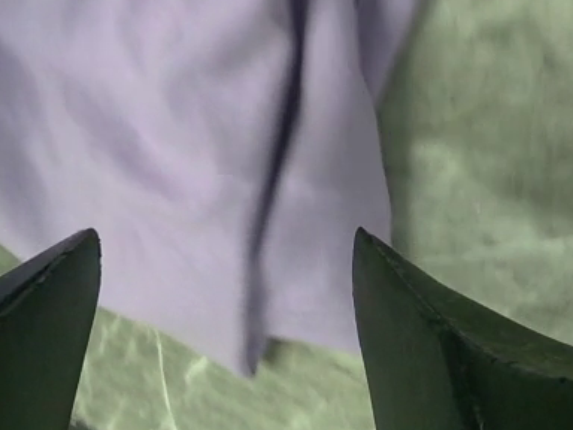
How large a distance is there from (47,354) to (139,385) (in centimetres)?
23.4

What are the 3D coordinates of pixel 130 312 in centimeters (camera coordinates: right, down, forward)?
(-6.4, 3.9, 23.8)

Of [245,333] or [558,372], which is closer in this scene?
[558,372]

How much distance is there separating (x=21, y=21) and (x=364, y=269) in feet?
0.534

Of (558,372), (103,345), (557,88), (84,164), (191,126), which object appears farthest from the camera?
(103,345)

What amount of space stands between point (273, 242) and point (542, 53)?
0.090m

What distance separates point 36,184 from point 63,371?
142 mm

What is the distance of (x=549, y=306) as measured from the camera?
0.177 m

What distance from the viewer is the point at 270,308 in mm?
201

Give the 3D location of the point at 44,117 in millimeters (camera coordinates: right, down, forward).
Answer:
(-97, -39, 227)

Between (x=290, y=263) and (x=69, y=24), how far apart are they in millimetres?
114

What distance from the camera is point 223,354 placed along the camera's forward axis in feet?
0.743

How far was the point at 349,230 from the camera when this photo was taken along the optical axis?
0.598 feet

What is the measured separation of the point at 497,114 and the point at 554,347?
0.091 metres

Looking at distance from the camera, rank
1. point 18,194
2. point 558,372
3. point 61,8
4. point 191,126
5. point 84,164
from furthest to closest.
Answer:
1. point 18,194
2. point 84,164
3. point 61,8
4. point 191,126
5. point 558,372

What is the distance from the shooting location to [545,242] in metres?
0.169

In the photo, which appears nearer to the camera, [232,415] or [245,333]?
[245,333]

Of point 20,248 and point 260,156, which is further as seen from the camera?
point 20,248

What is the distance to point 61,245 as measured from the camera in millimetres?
130

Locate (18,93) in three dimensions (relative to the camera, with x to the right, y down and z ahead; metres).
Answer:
(-0.109, -0.049, 0.229)

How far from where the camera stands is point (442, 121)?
0.552 feet

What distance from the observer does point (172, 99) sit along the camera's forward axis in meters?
0.170

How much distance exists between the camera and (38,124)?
0.230 m
